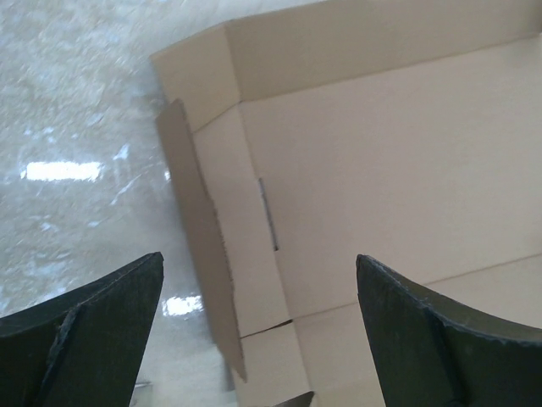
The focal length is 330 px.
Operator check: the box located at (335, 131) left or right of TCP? Relative to the end effector, the box located at (335, 131) falls on the right.
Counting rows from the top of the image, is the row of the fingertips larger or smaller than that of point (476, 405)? The row number is smaller for the fingertips.
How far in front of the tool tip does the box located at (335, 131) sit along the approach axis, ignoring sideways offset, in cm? Along the gripper's pointing direction, the box located at (335, 131) lies ahead of the fingertips by 14.9 cm.
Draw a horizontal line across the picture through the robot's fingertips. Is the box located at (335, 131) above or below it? The box located at (335, 131) appears above the robot's fingertips in the picture.
